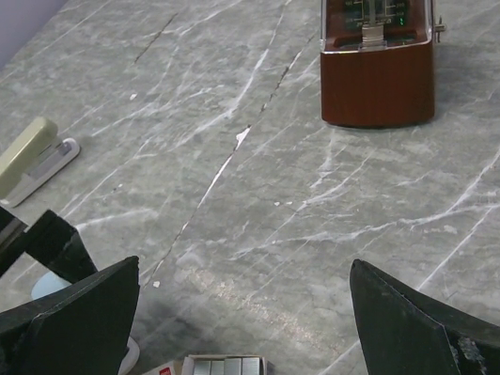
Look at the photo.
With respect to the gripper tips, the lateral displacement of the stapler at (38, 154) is 234 mm to the left.
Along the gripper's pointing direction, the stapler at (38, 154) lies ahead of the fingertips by 230 mm.
